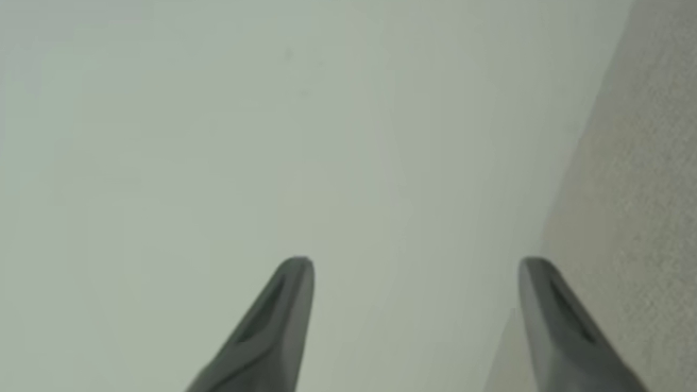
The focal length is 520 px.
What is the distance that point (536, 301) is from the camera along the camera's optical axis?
0.292ft

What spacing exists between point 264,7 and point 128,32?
16.4 centimetres

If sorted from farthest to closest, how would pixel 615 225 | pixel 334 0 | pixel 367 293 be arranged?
pixel 367 293, pixel 334 0, pixel 615 225

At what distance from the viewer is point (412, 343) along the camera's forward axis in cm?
81.4

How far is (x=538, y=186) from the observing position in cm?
64.5

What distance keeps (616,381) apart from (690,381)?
172 millimetres

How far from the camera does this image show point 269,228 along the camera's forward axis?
0.742m

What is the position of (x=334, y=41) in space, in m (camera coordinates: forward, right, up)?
(0.603, -0.014, 0.171)

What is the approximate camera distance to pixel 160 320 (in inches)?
33.89

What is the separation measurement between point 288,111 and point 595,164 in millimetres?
397

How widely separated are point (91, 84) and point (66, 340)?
18.72 inches

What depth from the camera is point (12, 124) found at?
28.25 inches

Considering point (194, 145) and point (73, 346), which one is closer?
point (194, 145)

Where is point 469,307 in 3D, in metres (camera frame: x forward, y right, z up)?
(0.760, 0.182, -0.167)

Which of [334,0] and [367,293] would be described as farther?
[367,293]

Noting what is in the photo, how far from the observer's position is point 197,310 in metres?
0.839

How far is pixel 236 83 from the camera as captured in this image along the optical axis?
64.5 centimetres

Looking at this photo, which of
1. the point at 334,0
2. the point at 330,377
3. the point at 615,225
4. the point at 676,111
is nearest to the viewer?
the point at 676,111

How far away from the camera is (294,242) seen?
0.745m

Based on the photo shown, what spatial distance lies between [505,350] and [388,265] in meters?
0.274

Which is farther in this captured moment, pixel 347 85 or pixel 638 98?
pixel 347 85

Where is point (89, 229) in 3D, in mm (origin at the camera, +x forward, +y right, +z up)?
(785, -367, -50)

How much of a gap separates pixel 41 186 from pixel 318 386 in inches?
20.49
